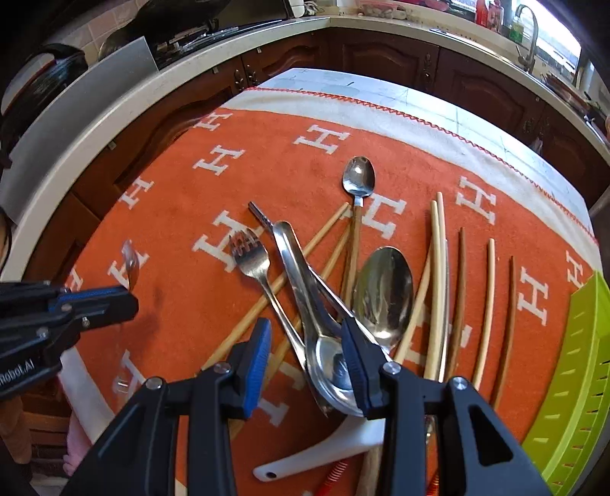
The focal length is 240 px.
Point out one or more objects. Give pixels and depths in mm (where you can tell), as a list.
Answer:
- large steel spoon (383, 289): 130 mm
- teaspoon (358, 177): 186 mm
- fork (250, 260): 160 mm
- lime green tray (572, 362)
- white ceramic spoon (324, 446): 99 mm

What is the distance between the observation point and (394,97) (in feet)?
0.899

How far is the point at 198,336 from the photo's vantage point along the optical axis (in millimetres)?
146

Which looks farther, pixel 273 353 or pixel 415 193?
pixel 415 193

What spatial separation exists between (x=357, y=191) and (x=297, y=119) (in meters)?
0.141

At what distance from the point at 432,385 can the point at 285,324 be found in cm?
9.5

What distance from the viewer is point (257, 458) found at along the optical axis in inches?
4.24

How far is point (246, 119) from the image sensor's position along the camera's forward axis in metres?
0.260

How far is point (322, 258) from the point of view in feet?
0.536

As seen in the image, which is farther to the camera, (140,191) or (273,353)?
(140,191)

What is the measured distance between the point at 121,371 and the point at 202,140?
0.904 ft

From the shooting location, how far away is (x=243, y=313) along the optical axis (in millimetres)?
151

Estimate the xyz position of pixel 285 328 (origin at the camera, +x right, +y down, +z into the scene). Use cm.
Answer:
(-1.3, 4.1, 14.2)

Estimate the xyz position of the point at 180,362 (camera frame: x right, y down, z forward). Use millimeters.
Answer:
(-89, 71, 138)

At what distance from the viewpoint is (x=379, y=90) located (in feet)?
0.943

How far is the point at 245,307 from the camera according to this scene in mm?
153

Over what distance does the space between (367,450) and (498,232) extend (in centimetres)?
20.6
